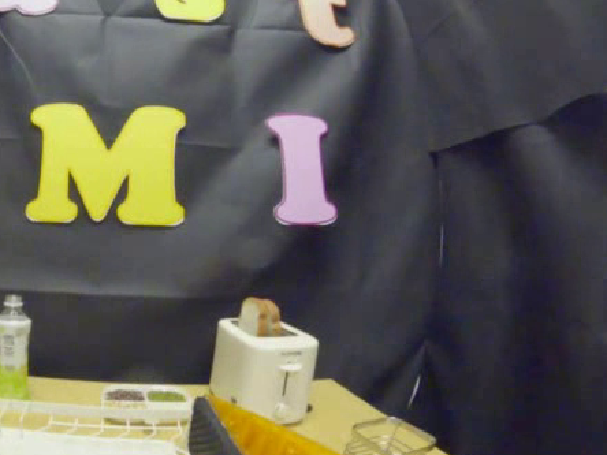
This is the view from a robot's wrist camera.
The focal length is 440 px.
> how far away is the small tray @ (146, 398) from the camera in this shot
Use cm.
67.8
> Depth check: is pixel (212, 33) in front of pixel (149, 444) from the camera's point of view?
No
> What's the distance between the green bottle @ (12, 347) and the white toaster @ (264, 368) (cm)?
39.0
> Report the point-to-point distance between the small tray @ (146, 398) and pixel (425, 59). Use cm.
121.4
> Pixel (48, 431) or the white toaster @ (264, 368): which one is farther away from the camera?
white toaster @ (264, 368)
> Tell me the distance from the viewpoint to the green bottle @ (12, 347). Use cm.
53.3
